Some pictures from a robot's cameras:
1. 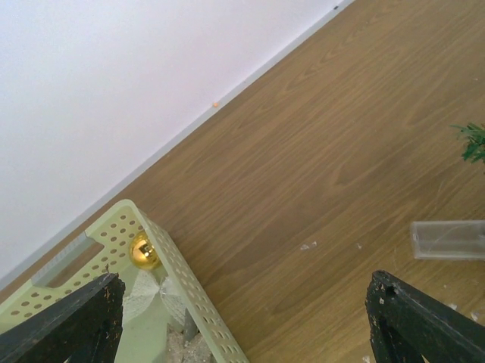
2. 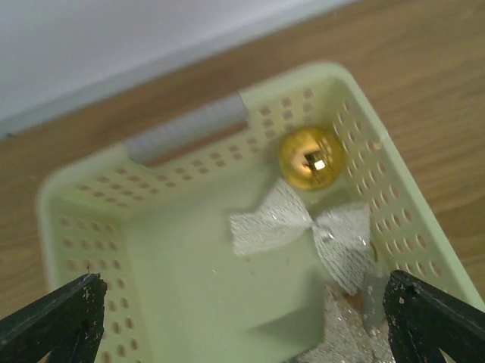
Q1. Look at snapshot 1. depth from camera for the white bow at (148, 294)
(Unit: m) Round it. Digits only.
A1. 0.35

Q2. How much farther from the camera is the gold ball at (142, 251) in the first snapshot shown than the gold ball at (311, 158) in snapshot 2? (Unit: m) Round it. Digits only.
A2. 0.14

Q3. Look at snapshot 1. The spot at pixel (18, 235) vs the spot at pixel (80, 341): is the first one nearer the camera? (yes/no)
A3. No.

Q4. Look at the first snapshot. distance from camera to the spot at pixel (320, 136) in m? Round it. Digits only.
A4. 0.38

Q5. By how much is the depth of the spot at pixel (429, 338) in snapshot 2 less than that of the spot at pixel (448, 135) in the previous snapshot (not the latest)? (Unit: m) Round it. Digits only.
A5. 0.25

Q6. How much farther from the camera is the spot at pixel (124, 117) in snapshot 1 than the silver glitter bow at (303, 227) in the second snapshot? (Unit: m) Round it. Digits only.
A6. 0.21

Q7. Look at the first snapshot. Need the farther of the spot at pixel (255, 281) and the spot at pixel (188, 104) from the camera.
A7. spot at pixel (188, 104)

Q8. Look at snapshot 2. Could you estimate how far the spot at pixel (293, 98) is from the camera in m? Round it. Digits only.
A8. 0.19

